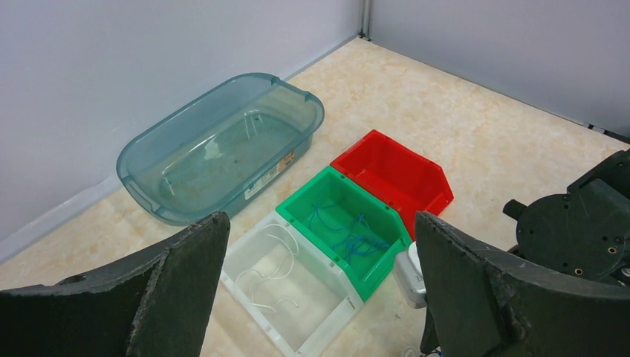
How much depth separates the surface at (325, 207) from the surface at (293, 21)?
Roughly 20.8 centimeters
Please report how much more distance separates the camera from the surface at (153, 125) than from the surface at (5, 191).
Roughly 13.5 centimeters
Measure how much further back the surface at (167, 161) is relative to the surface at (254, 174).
Roughly 12.0 centimeters
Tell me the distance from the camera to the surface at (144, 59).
Roughly 56.6 centimeters
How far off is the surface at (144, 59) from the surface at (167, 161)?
Roughly 19.5 centimeters
